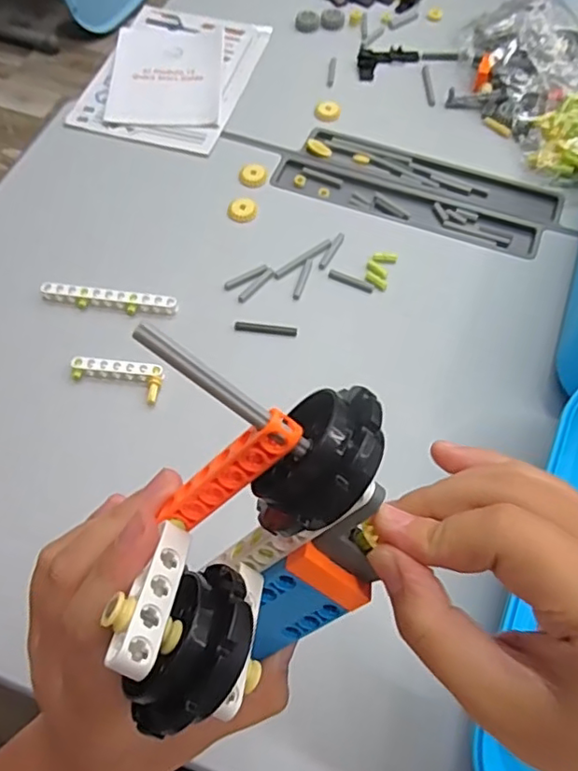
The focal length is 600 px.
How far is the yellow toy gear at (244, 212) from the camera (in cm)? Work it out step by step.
Edges: (226, 210), (257, 210)
Actual span ≈ 2.7 cm
Span in the image = 257 - 226 = 31 px
Distance from the camera = focal length × actual span / span in the image = 600 × 2.7 / 31 = 52.3 cm
